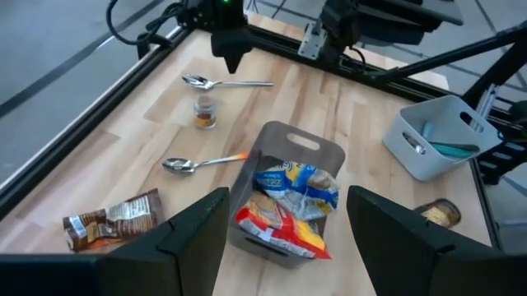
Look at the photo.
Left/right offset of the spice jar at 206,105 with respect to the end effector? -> 11.6 centimetres to the left
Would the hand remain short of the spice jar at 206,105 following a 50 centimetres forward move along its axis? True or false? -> false
